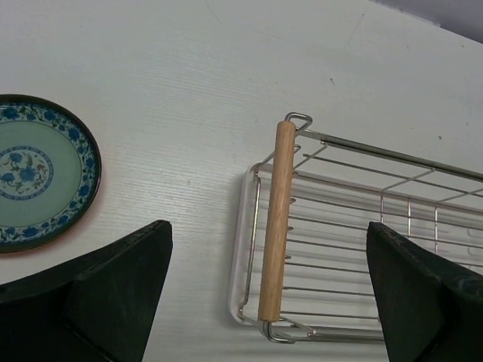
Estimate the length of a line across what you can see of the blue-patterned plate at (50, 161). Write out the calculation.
True size ~ 13.7 cm
Opposite edges: (50, 102), (50, 240)
Size in the image = 240 - 102 = 138 px
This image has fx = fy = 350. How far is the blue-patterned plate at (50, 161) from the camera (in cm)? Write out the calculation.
Depth = focal length * true size / size in the image = 350 * 13.7 / 138 = 34.7 cm
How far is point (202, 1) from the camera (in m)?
0.469
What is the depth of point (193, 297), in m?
0.387
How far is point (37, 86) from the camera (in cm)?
37.5
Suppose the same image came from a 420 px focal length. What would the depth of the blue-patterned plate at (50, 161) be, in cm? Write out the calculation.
Depth = focal length * true size / size in the image = 420 * 13.7 / 138 = 41.7 cm
